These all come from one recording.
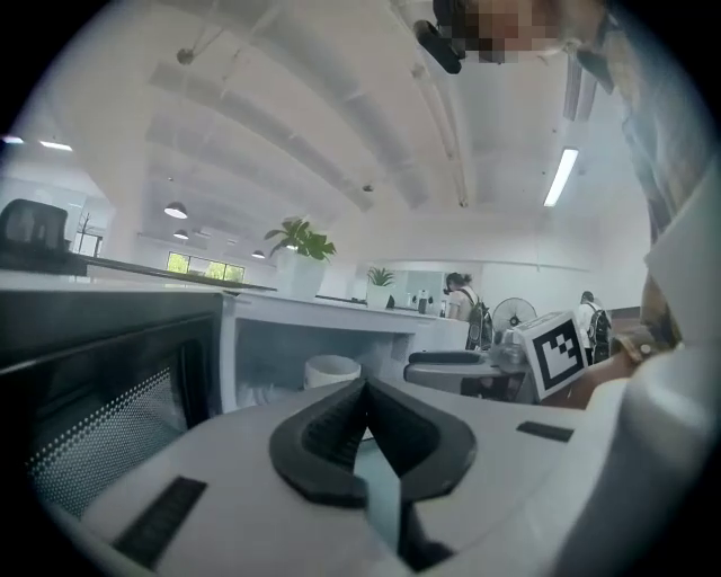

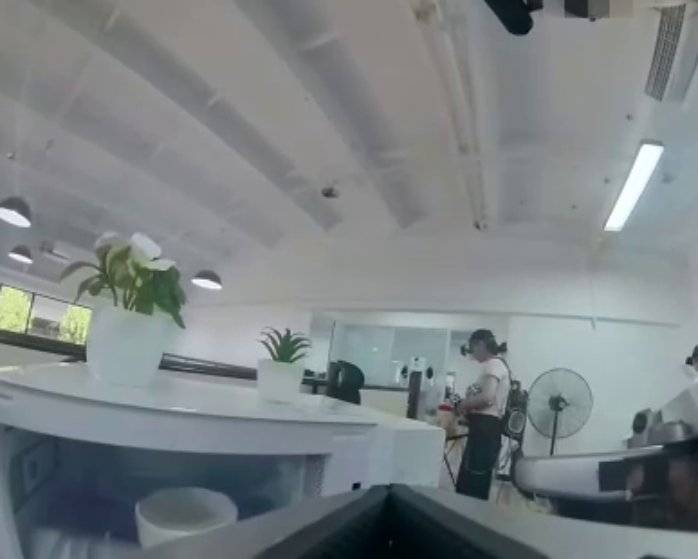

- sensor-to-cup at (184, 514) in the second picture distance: 0.2 meters.
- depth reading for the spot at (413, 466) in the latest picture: 0.2 meters.
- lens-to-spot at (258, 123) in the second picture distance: 3.1 meters.
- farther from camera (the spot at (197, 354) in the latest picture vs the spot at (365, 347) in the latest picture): The spot at (197, 354) in the latest picture.
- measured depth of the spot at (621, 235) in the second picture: 2.7 meters.
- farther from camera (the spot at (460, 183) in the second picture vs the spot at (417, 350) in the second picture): The spot at (417, 350) in the second picture.
